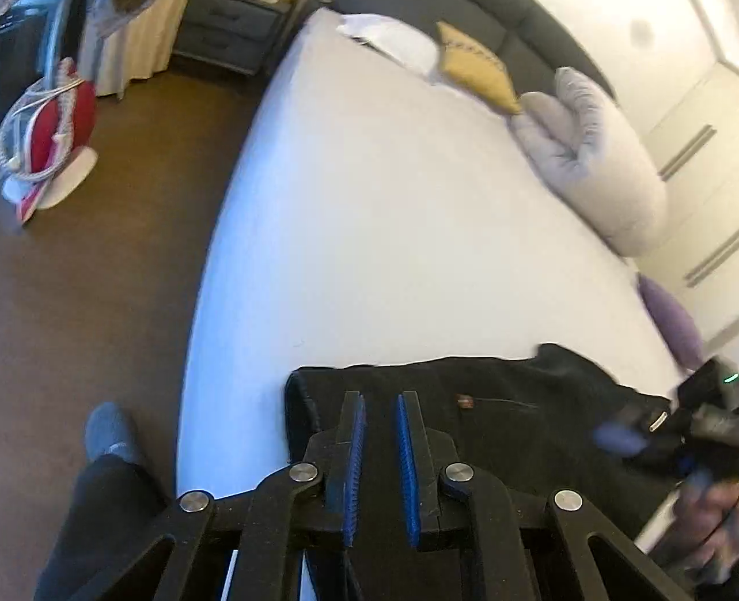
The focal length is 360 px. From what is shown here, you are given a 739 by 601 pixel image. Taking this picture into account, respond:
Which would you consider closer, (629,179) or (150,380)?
(150,380)

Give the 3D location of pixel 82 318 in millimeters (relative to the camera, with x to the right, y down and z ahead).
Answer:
(-746, 39, 712)

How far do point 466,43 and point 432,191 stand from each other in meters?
1.514

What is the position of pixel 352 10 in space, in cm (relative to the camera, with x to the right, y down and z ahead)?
(-12.2, -170.8, 160.0)

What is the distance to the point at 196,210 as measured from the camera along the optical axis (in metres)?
1.110

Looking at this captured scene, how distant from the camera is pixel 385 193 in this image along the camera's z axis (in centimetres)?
45.0

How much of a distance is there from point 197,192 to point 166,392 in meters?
0.750

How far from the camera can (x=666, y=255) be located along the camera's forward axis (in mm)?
1984

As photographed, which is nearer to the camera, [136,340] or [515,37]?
[136,340]

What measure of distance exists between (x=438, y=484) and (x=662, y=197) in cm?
178.4

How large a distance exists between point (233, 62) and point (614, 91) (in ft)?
9.347

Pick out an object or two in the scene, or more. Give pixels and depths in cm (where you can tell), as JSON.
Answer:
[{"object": "nightstand", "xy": [229, 28], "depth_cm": 141.3}, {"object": "red-and-white stand", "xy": [53, 132]}, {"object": "white bed", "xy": [390, 201], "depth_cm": 44.1}]

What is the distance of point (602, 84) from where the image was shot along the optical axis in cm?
205.0

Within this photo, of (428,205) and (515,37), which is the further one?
(515,37)

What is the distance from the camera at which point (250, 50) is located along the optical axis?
1.542 metres

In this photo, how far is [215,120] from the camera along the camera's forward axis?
4.754ft

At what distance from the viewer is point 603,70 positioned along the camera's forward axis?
6.423ft

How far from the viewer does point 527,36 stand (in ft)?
6.034
